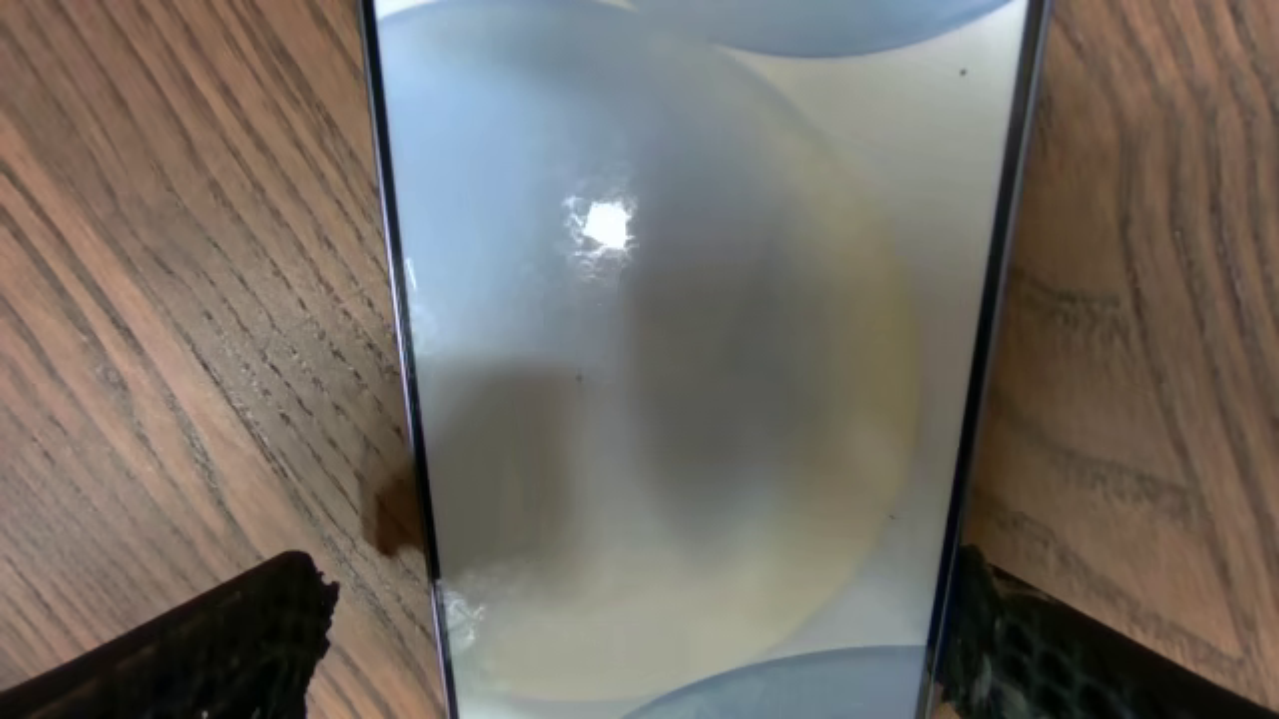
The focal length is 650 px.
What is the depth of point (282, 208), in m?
0.09
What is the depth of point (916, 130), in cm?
7.1
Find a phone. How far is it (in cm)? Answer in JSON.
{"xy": [700, 178], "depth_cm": 7.3}
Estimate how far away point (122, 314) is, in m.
0.10
